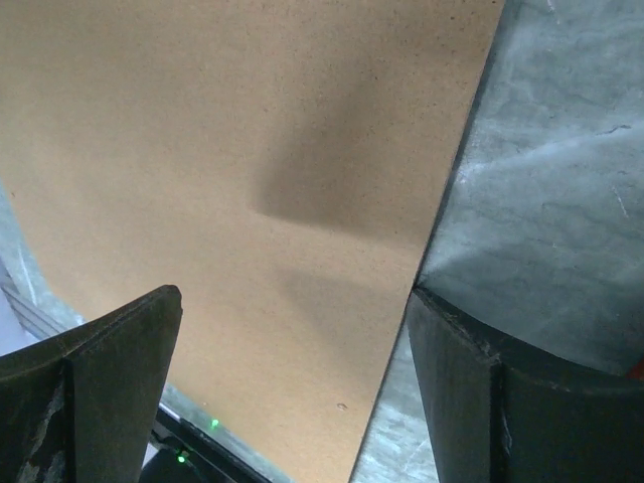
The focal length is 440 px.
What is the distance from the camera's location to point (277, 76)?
0.136m

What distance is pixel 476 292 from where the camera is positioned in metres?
0.138

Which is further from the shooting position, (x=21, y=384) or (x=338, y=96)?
(x=338, y=96)

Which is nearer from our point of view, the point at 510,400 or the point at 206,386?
the point at 510,400

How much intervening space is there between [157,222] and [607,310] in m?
0.191

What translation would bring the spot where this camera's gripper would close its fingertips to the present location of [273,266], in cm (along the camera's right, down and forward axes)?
(-1.1, -0.8, 3.5)

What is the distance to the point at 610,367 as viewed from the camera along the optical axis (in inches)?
4.96

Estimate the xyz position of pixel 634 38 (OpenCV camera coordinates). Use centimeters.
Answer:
(6.2, -4.0, 8.7)

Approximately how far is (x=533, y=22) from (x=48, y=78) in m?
0.216

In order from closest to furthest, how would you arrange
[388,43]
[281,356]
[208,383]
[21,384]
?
[21,384] → [388,43] → [281,356] → [208,383]

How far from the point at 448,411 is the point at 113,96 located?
17.9 centimetres

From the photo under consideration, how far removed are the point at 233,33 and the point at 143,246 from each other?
0.472ft

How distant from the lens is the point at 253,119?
0.492 feet

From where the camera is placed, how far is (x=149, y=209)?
216 millimetres

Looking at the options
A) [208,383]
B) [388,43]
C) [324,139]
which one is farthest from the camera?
[208,383]

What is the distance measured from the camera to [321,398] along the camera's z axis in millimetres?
219

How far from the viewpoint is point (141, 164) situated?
0.200 metres

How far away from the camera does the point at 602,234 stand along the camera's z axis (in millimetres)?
109

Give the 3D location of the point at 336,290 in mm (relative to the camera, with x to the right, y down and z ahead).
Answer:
(6, 19, 171)

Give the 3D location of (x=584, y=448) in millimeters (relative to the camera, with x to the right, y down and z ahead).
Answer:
(33, 26, 56)

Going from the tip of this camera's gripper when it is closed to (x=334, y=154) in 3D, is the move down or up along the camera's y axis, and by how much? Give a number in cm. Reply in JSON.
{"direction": "up", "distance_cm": 4.6}

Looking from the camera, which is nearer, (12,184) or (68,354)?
(68,354)

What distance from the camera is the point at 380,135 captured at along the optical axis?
127mm

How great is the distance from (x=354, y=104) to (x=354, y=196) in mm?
30

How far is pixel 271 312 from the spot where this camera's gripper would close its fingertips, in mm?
58

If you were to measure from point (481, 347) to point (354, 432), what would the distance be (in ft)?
0.495

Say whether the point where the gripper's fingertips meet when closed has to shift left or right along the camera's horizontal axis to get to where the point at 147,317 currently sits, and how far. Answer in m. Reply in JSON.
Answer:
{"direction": "left", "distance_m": 0.037}
